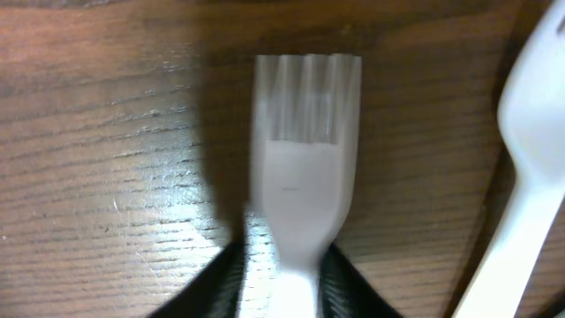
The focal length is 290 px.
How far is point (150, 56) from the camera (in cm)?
7.3
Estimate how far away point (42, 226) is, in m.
0.094
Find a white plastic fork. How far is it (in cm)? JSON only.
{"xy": [306, 85], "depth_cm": 7.2}
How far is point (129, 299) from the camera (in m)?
0.106
